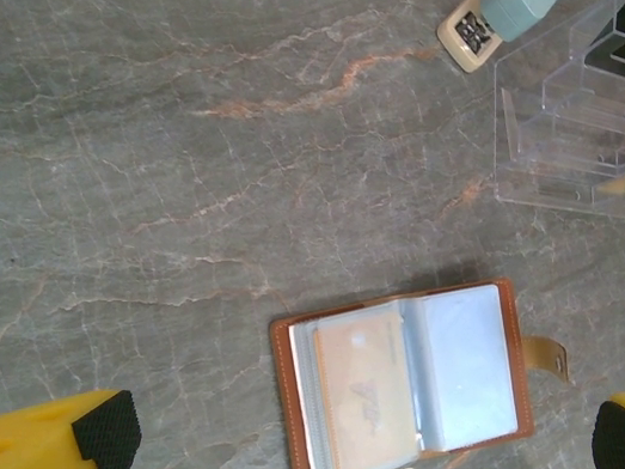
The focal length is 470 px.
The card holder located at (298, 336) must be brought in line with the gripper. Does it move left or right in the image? Right
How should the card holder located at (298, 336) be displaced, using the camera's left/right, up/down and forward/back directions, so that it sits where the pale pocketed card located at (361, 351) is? 1.4 inches to the right; 0.4 inches down; 0.5 inches forward
